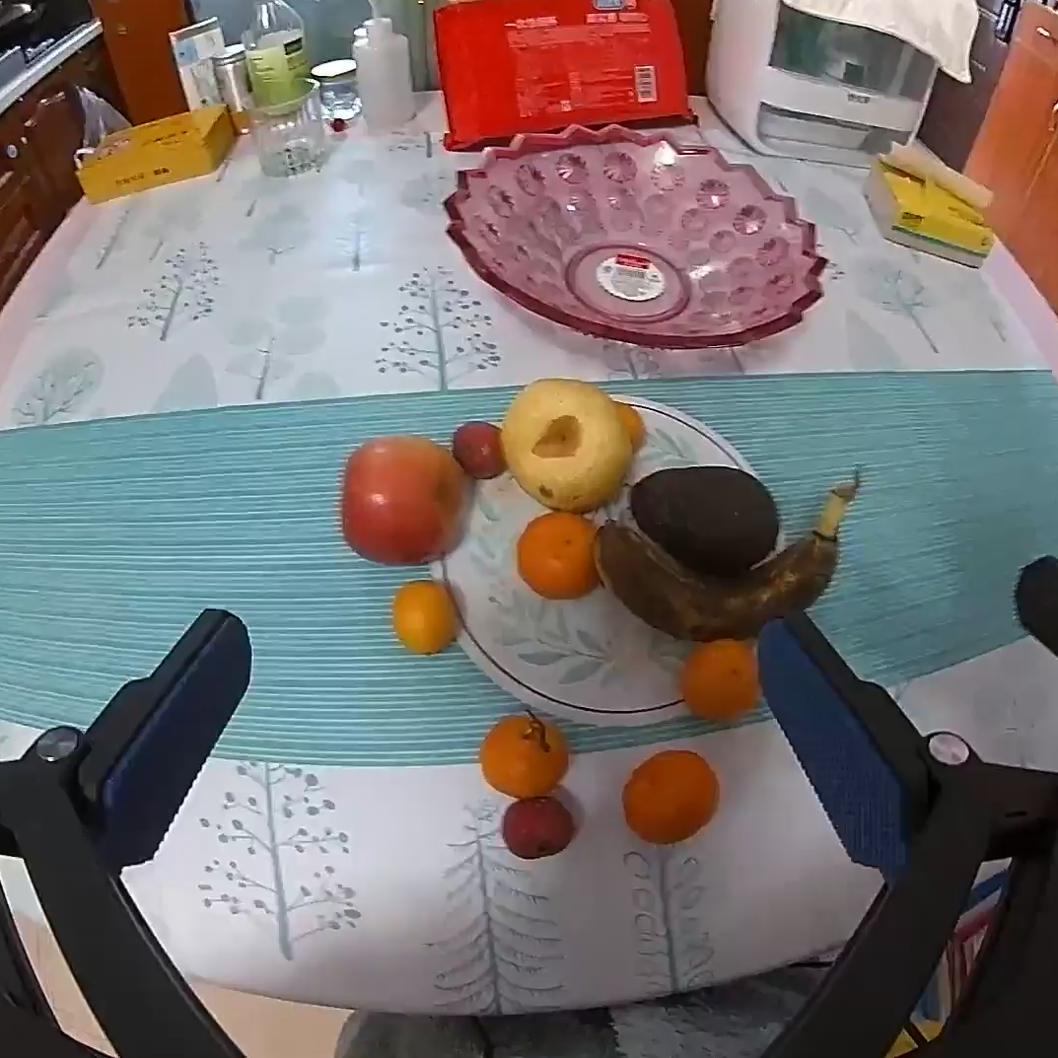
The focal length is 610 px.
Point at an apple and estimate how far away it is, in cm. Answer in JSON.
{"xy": [403, 490], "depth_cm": 28.8}
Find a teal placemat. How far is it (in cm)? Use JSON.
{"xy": [92, 539], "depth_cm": 32.9}
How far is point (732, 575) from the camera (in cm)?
28.9
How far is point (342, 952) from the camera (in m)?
0.20
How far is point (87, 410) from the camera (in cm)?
39.0
